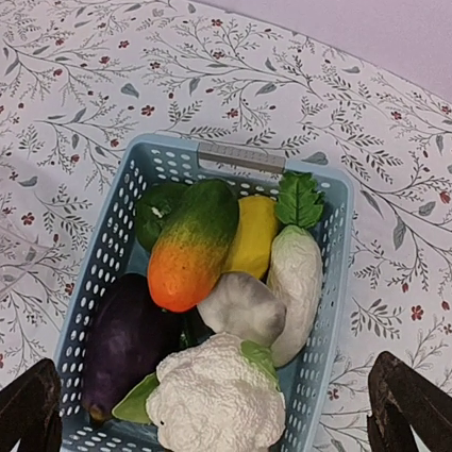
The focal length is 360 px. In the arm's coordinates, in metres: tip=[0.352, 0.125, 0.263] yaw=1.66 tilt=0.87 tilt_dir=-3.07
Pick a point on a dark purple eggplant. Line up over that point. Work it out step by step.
Dark purple eggplant: pixel (123, 341)
Where the gripper would land: (211, 366)
Gap right in the image ≈ -0.069 m
Gap up in the image ≈ 0.019 m
Image right, in the arm's axes = (cos(yaw), sin(yaw)) = (cos(1.66), sin(1.66)) = (-0.089, 0.996)
Image up, in the arm's axes = (-sin(yaw), cos(yaw)) = (-0.996, -0.089)
Move = gap right × image right + gap up × image up = -0.069 × (-0.089, 0.996) + 0.019 × (-0.996, -0.089) = (-0.013, -0.070) m
Goal = tip + move = (0.352, 0.125) + (-0.013, -0.070) = (0.339, 0.055) m
Length of the move = √((-0.013)² + (-0.070)²) = 0.071 m
Lined up before the move (within 0.02 m)? 0.071 ≥ 0.02, so no
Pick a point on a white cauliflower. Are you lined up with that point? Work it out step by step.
White cauliflower: pixel (214, 399)
Where the gripper would land: (211, 366)
Gap right in the image ≈ 0.001 m
Gap up in the image ≈ -0.022 m
Image right, in the arm's axes = (cos(yaw), sin(yaw)) = (cos(1.66), sin(1.66)) = (-0.089, 0.996)
Image up, in the arm's axes = (-sin(yaw), cos(yaw)) = (-0.996, -0.089)
Move = gap right × image right + gap up × image up = 0.001 × (-0.089, 0.996) + (-0.022) × (-0.996, -0.089) = (0.022, 0.003) m
Goal = tip + move = (0.352, 0.125) + (0.022, 0.003) = (0.374, 0.128) m
Length of the move = √(0.022² + 0.003²) = 0.022 m
Lined up (within 0.02 m)? 0.022 ≥ 0.02, so no
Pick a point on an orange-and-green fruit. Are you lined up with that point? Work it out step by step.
Orange-and-green fruit: pixel (190, 246)
Where the gripper would land: (211, 366)
Gap right in the image ≈ -0.013 m
Gap up in the image ≈ 0.087 m
Image right, in the arm's axes = (cos(yaw), sin(yaw)) = (cos(1.66), sin(1.66)) = (-0.089, 0.996)
Image up, in the arm's axes = (-sin(yaw), cos(yaw)) = (-0.996, -0.089)
Move = gap right × image right + gap up × image up = -0.013 × (-0.089, 0.996) + 0.087 × (-0.996, -0.089) = (-0.085, -0.021) m
Goal = tip + move = (0.352, 0.125) + (-0.085, -0.021) = (0.267, 0.104) m
Length of the move = √((-0.085)² + (-0.021)²) = 0.088 m
Lined up (within 0.02 m)? 0.088 ≥ 0.02, so no
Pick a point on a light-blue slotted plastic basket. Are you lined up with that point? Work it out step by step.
Light-blue slotted plastic basket: pixel (101, 266)
Where the gripper would land: (211, 366)
Gap right in the image ≈ -0.095 m
Gap up in the image ≈ 0.086 m
Image right, in the arm's axes = (cos(yaw), sin(yaw)) = (cos(1.66), sin(1.66)) = (-0.089, 0.996)
Image up, in the arm's axes = (-sin(yaw), cos(yaw)) = (-0.996, -0.089)
Move = gap right × image right + gap up × image up = -0.095 × (-0.089, 0.996) + 0.086 × (-0.996, -0.089) = (-0.077, -0.102) m
Goal = tip + move = (0.352, 0.125) + (-0.077, -0.102) = (0.275, 0.023) m
Length of the move = √((-0.077)² + (-0.102)²) = 0.128 m
Lined up (within 0.02 m)? 0.128 ≥ 0.02, so no
